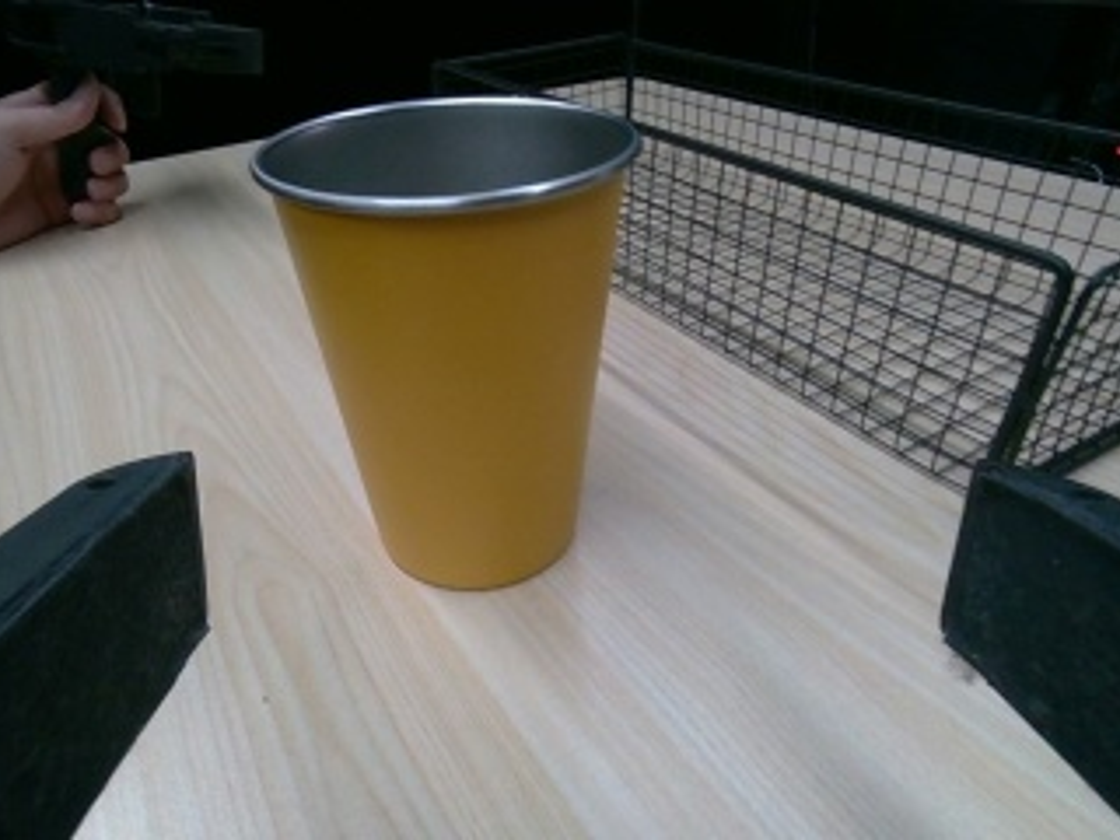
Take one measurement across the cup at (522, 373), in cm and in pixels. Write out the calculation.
Actual size ≈ 12.4 cm
Edge pixels: (424, 99), (576, 524)
Apparent size = √((576 − 424)² + (524 − 99)²) = 451 px
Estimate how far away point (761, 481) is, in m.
0.242
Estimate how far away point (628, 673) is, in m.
0.185
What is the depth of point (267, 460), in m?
0.262
